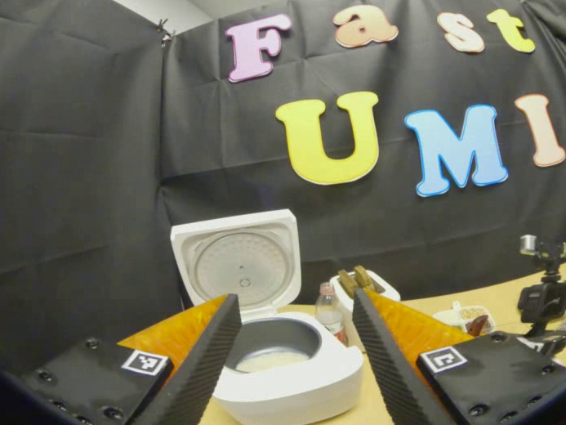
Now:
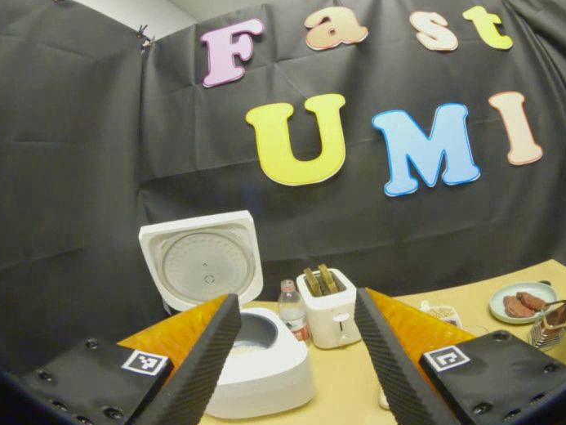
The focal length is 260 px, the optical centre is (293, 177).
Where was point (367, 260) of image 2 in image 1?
[399, 261]
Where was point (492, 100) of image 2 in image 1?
[518, 102]
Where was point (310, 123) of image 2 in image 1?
[343, 120]
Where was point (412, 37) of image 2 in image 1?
[440, 37]
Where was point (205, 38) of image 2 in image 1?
[230, 32]
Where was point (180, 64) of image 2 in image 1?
[204, 59]
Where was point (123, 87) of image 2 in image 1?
[144, 80]
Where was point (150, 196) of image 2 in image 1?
[170, 194]
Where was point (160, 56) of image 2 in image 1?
[182, 50]
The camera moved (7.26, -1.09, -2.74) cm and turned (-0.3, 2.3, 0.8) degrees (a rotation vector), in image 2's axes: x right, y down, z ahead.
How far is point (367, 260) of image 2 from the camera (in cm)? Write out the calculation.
In image 1: (399, 261)
Lens distortion: too large to triangulate
Depth by eye ≈ 85.8 cm
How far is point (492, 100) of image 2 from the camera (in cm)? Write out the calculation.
In image 1: (518, 102)
Lens distortion: too large to triangulate
Depth by eye ≈ 73.4 cm
